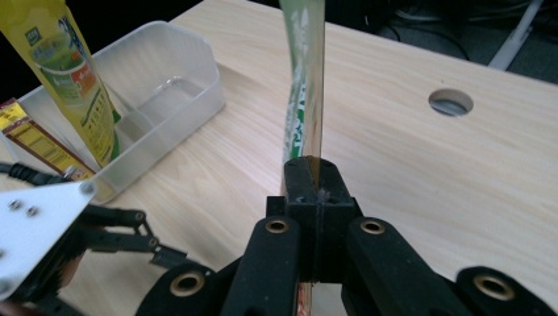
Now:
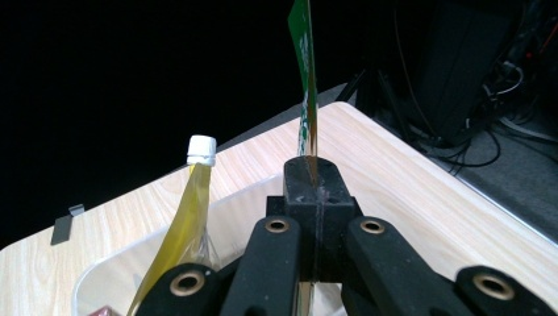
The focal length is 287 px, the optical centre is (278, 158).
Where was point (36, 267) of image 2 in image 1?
out of view
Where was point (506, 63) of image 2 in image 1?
out of view
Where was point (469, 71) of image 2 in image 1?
out of view
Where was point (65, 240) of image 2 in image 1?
out of view
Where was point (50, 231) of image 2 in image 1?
out of view
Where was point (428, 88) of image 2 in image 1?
out of view
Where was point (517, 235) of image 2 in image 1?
[344, 34]
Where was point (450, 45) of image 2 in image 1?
out of view
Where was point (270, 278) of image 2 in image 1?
on the gripper
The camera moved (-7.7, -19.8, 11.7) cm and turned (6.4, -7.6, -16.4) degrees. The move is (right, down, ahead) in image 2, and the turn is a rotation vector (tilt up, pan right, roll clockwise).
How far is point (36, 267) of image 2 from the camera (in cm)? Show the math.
Same point in image 1: out of view, so can't triangulate
Estimated depth: about 36.2 cm
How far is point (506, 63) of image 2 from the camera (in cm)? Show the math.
Same point in image 1: out of view, so can't triangulate
Estimated depth: about 131.3 cm
